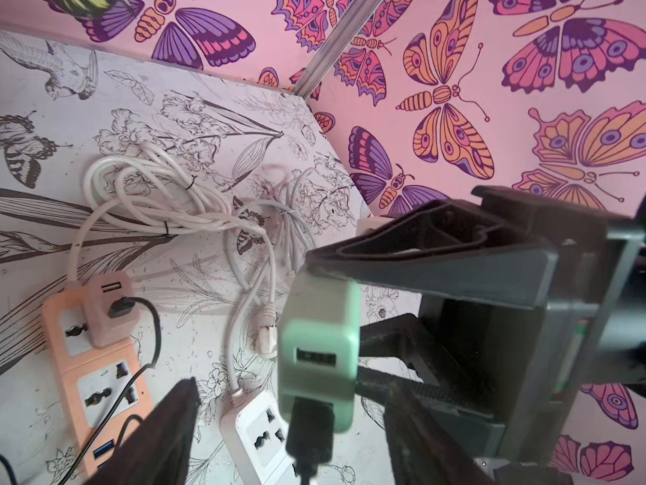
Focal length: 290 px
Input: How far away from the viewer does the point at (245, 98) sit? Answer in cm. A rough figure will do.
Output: 55 cm.
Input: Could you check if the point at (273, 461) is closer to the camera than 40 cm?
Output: Yes.
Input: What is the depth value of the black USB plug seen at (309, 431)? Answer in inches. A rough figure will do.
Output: 4 in.
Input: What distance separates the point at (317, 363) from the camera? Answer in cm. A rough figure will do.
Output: 10 cm.
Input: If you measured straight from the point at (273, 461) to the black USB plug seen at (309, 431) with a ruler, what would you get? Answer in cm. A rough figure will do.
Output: 22 cm.
